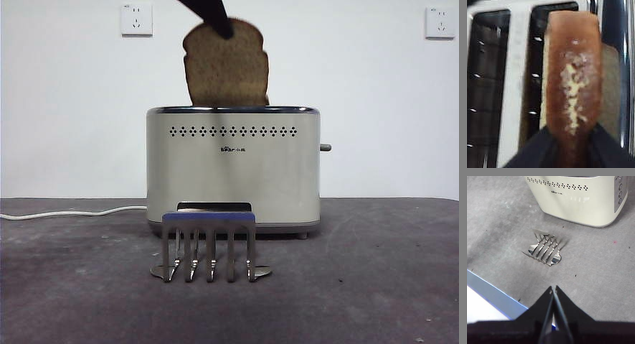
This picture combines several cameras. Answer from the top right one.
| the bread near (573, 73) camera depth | 11 centimetres |
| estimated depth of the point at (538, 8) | 25 centimetres |
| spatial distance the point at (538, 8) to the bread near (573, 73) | 15 centimetres |
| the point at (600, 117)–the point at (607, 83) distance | 2 centimetres |
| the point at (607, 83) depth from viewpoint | 21 centimetres |
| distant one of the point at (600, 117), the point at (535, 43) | The point at (535, 43) |
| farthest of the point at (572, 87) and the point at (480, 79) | The point at (480, 79) |
